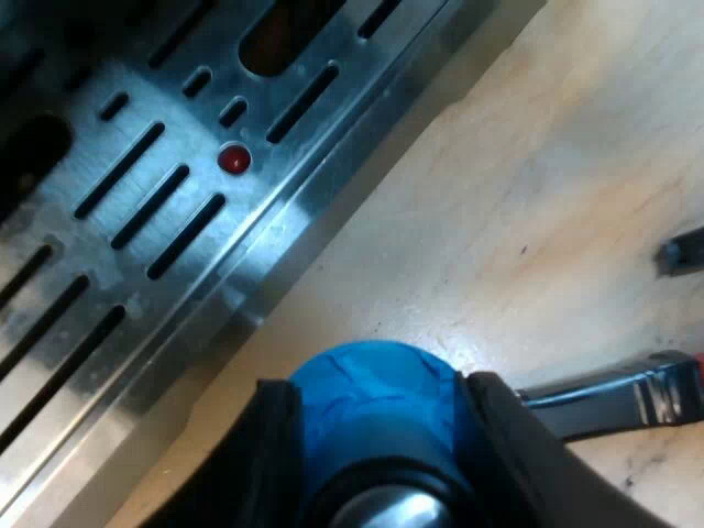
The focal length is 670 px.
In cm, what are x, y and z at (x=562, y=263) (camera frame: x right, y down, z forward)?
(8.8, -0.8, 29.1)

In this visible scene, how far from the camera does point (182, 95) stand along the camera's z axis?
9.08 inches

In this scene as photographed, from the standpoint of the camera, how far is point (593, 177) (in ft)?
0.975

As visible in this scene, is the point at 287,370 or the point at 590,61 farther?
the point at 590,61

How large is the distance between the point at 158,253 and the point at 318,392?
11.8cm

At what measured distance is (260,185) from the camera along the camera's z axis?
22.9 cm

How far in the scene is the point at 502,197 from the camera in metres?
0.293

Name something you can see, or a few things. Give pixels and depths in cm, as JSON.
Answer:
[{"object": "blue tamper", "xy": [374, 402], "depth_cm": 11.8}]

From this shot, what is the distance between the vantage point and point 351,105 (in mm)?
234

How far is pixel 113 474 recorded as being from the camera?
0.229 meters

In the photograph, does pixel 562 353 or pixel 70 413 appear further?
pixel 562 353

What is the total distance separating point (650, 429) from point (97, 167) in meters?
0.241

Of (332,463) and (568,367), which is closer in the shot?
(332,463)

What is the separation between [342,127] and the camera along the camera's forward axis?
23.3 cm

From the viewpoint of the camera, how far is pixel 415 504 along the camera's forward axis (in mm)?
87

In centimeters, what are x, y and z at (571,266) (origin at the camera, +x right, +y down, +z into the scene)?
(9.2, -0.6, 29.2)

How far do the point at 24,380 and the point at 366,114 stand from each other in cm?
14.3

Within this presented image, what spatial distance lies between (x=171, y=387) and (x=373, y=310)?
94 mm
